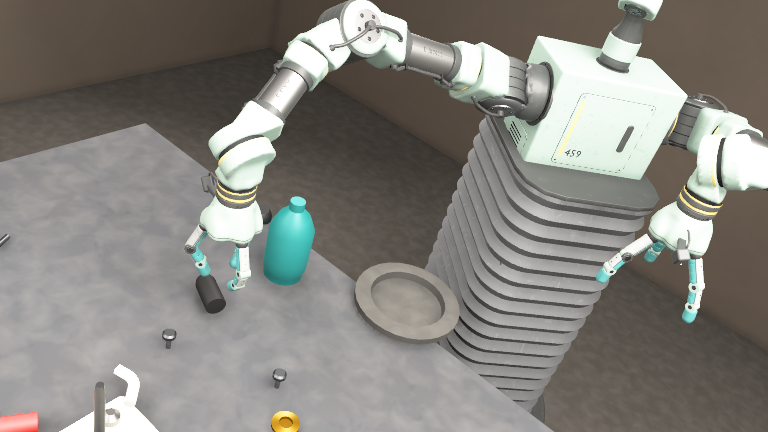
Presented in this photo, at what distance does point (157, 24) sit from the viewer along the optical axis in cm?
330.6

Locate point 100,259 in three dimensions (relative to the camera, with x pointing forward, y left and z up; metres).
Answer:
(1.192, 0.509, -0.078)

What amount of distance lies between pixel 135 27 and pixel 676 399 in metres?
2.886

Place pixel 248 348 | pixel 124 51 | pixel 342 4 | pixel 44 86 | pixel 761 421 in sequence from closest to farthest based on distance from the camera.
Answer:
1. pixel 342 4
2. pixel 248 348
3. pixel 761 421
4. pixel 44 86
5. pixel 124 51

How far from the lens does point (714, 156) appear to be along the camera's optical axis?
0.933m

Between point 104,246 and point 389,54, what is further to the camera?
point 104,246

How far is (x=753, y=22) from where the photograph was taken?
97.22 inches

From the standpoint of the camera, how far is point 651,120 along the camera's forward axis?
1.321 metres

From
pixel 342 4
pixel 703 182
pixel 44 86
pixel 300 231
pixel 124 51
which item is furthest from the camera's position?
pixel 124 51

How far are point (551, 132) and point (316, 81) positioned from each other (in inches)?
20.80

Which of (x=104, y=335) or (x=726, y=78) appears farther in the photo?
(x=726, y=78)

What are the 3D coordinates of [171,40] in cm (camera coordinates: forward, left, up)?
(342.8, 109.7, 90.6)

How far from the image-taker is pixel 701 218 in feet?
3.227

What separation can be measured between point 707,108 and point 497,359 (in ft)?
2.328

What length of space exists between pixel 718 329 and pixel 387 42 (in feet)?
7.992

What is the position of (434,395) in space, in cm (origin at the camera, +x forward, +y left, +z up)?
(113.5, -8.6, -30.7)

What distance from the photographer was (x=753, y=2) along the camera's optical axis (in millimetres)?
2448

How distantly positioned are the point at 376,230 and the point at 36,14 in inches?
66.76

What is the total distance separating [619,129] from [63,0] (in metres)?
2.515

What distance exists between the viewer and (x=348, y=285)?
4.274ft

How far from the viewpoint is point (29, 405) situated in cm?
93.5

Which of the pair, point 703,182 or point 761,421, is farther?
point 761,421

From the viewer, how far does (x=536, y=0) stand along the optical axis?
2942 millimetres
